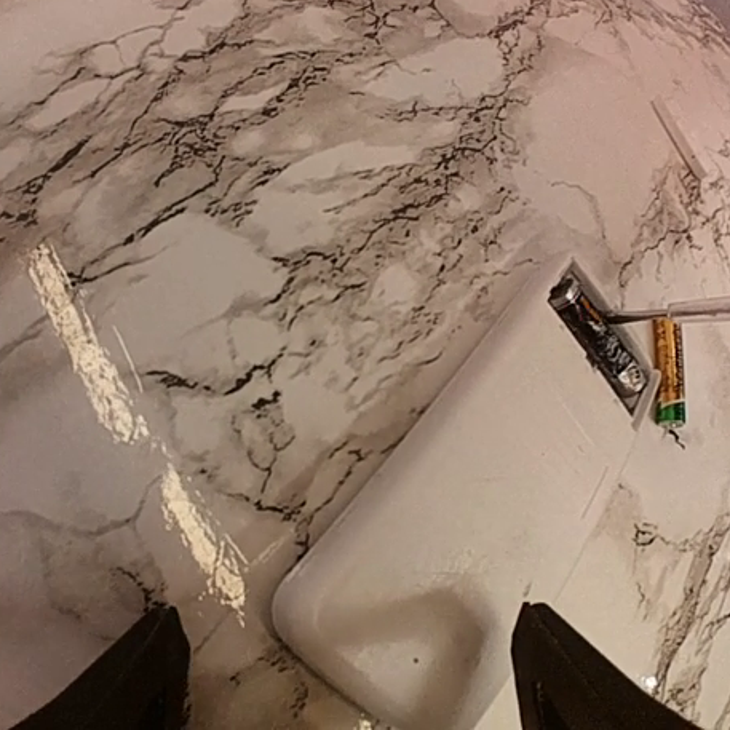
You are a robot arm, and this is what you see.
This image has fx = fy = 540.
<question>By how much, and which way, is the orange-gold battery at (673,419) off to the side of the gripper in inches? Roughly is fine. Don't use digits.</question>
<answer>Right: four inches.</answer>
<question>The black battery at (612,358), left or right of the fingertips, and how much in inches? Roughly is fine. Don't use digits.</question>
<answer>Right: three inches.</answer>
<question>How much reach is still needed along the approach axis to get level with the orange-gold battery at (673,419) in inches? Roughly is fine. Don't use digits.</question>
<answer>Three inches.</answer>
<question>Along the approach direction, how far is the black battery at (612,358) past the fingertips in inches? Roughly is fine. Don't use digits.</question>
<answer>Three inches.</answer>
